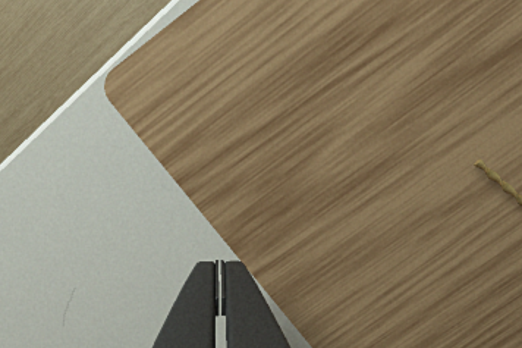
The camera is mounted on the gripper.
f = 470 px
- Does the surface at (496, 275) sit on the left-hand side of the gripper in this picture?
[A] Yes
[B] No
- [B]
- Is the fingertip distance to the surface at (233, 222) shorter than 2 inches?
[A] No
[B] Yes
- [B]
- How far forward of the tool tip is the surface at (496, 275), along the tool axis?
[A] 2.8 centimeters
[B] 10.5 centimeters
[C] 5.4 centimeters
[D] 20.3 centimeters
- [A]
